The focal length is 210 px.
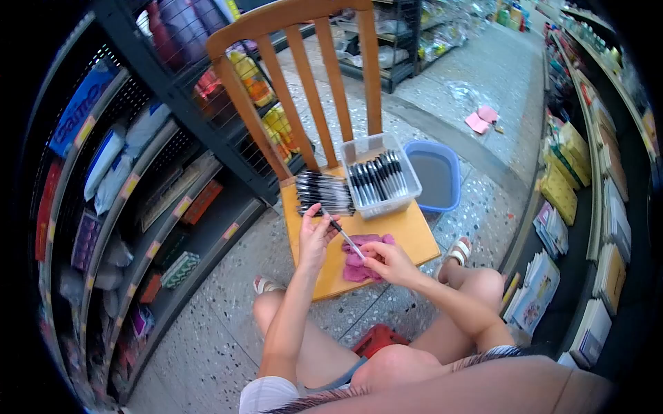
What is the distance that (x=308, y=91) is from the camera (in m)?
0.413

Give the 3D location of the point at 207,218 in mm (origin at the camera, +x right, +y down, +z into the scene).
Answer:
(-691, 42, 935)

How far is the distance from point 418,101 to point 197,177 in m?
1.293

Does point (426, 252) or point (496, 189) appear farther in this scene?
point (496, 189)

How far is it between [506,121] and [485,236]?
2.772ft

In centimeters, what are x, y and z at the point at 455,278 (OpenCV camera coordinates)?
(34.7, 20.8, 55.7)

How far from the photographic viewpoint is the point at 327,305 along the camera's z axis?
2.754 feet

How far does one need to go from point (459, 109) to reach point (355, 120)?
2.300ft

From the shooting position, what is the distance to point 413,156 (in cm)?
99.6

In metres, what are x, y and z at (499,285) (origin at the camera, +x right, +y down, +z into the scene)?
(0.352, 0.167, 0.352)

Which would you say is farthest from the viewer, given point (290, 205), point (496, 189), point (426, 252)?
point (496, 189)

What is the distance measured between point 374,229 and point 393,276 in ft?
0.666

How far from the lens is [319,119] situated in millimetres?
471

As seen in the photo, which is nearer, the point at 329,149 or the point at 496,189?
the point at 329,149

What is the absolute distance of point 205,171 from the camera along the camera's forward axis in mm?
635

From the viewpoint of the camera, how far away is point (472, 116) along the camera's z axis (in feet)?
3.505

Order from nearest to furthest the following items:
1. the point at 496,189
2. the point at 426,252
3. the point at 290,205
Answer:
1. the point at 426,252
2. the point at 290,205
3. the point at 496,189

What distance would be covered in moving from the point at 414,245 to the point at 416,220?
0.227ft

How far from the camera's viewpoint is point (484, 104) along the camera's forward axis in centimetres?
109.2

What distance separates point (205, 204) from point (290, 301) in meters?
0.778

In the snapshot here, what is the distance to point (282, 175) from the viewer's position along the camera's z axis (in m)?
0.626

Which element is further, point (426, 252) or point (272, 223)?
point (272, 223)

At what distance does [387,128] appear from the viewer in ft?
3.685
